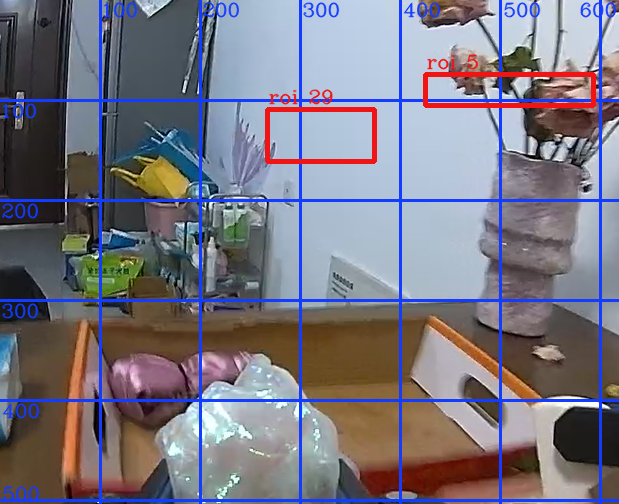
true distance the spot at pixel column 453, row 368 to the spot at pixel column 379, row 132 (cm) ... 109
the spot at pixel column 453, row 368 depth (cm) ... 50
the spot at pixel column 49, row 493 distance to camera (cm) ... 33
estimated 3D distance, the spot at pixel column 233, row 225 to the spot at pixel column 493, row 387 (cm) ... 169
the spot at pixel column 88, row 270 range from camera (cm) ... 269
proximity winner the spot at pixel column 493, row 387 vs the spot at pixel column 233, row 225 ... spot at pixel column 493, row 387
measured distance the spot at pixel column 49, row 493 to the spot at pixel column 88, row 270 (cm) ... 253
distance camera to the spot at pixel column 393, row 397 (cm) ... 53
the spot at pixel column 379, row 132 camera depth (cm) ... 151
